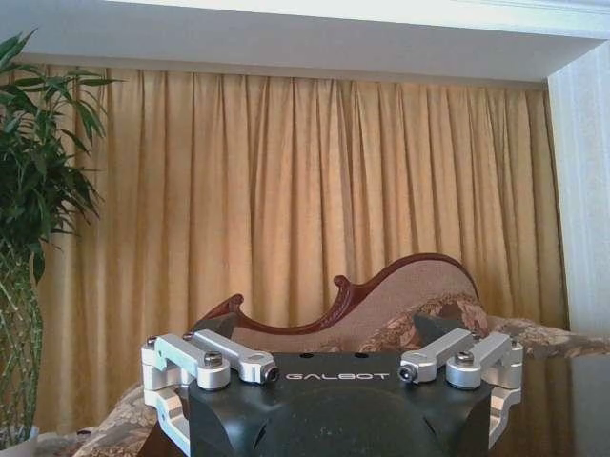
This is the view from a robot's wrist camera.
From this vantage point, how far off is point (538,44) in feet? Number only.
7.0
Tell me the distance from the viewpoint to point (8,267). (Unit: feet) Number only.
5.3
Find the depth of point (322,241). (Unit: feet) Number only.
8.4
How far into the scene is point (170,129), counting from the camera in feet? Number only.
8.1
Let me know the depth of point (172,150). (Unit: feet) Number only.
8.0
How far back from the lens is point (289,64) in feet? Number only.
7.7
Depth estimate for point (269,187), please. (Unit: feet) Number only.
8.4
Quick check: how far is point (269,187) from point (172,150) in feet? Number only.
2.2
